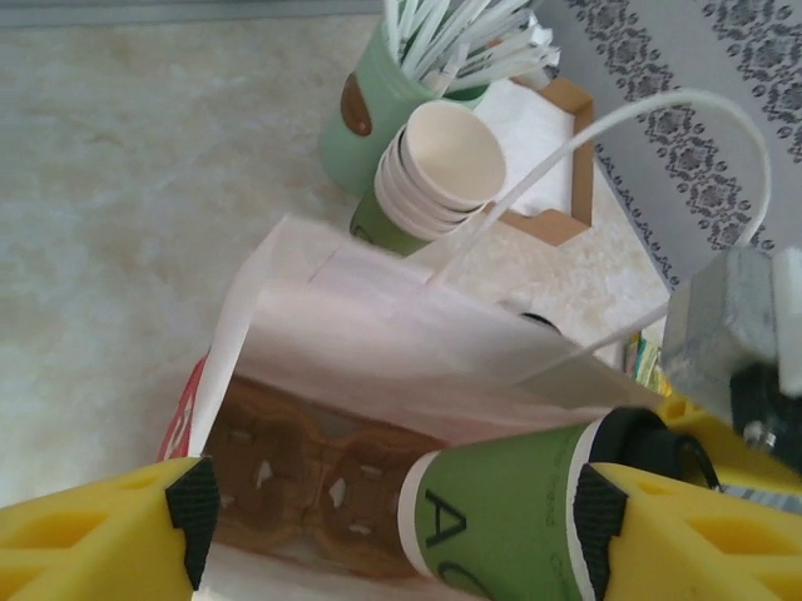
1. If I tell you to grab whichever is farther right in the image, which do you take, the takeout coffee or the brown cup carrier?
the takeout coffee
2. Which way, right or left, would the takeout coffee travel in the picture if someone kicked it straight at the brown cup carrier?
left
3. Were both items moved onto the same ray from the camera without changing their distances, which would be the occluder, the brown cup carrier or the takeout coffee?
the takeout coffee
